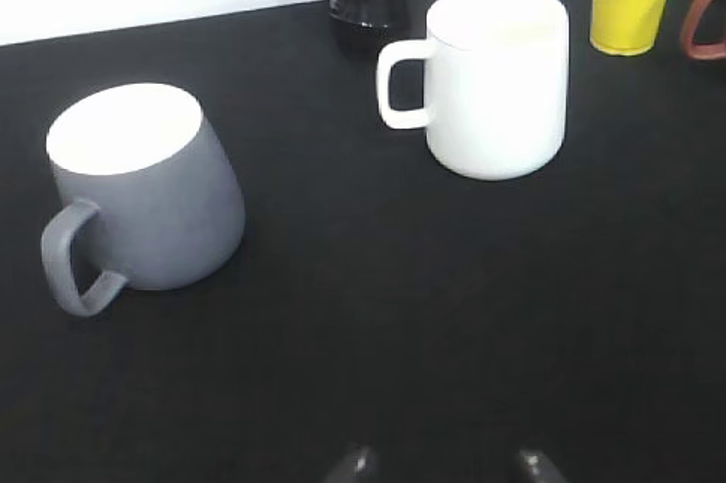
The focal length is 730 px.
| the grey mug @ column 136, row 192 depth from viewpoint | 35 cm |
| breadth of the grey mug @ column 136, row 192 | 9 cm |
